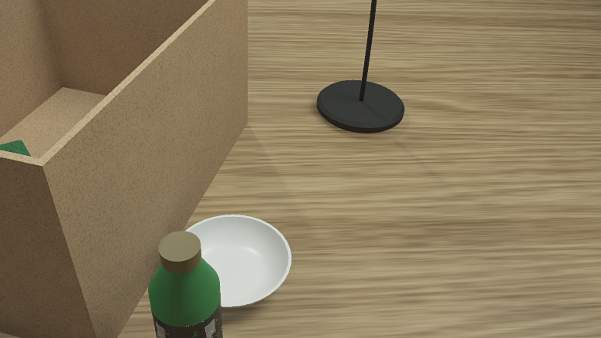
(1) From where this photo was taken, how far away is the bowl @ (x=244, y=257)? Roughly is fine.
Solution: That's 57 centimeters.
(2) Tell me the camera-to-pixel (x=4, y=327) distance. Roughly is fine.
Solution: Maybe 48 centimeters.
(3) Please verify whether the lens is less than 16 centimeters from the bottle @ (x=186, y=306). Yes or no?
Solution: No.
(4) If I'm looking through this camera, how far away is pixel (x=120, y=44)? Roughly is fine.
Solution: Approximately 74 centimeters.
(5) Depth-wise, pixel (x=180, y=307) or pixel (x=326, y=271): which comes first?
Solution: Pixel (x=180, y=307) is the nearer one.
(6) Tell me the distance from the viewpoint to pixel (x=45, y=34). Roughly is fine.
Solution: I'd say 75 centimeters.
